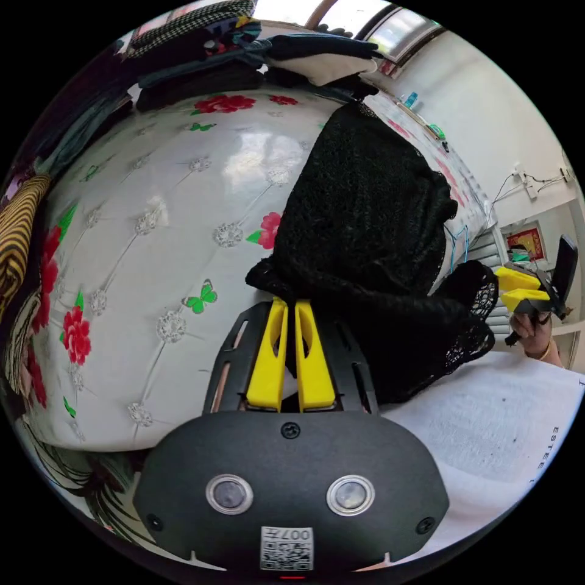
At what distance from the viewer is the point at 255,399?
0.062 m

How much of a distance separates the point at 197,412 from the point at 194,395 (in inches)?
1.04

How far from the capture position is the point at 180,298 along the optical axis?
207 millimetres

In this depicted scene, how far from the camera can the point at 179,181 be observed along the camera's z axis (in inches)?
8.92

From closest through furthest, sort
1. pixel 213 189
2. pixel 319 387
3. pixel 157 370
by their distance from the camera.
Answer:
pixel 319 387 → pixel 157 370 → pixel 213 189

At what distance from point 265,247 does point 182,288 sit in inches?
5.34

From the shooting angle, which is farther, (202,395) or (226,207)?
(226,207)

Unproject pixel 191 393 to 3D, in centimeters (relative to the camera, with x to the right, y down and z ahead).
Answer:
(-14.0, 12.9, 18.9)

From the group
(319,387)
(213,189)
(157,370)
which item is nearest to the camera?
(319,387)

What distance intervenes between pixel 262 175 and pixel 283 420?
35.6cm

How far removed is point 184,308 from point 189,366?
79mm

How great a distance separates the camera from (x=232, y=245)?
0.787 ft

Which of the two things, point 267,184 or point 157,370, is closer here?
point 157,370

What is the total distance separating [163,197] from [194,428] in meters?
0.342

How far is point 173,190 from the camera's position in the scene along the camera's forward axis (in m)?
0.222

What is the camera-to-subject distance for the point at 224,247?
236 millimetres

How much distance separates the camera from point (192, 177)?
23.5 cm

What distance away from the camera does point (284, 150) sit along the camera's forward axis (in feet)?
0.970

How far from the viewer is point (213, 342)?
210 mm

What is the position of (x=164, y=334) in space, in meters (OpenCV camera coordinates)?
(-0.178, 0.049, 0.193)

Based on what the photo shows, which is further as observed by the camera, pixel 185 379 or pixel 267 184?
pixel 267 184

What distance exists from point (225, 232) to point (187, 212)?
0.255ft

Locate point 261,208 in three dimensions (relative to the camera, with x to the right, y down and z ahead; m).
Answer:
(-0.055, -0.151, 0.262)
